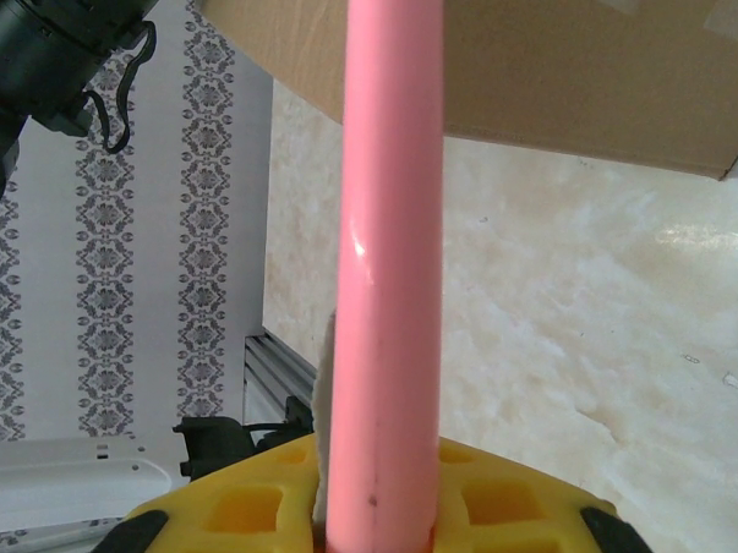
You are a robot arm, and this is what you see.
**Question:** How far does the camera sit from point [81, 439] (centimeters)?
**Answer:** Approx. 38.7 centimeters

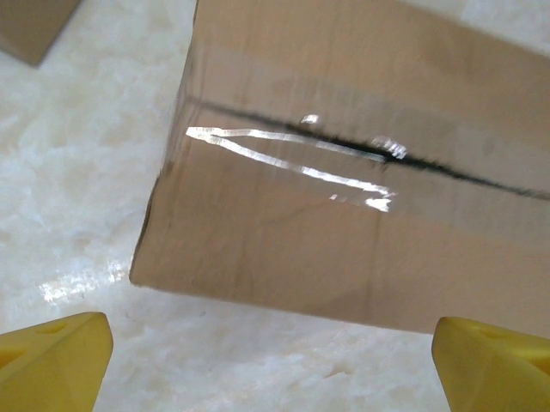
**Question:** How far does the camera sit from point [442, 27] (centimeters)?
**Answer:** Approx. 14.6 centimeters

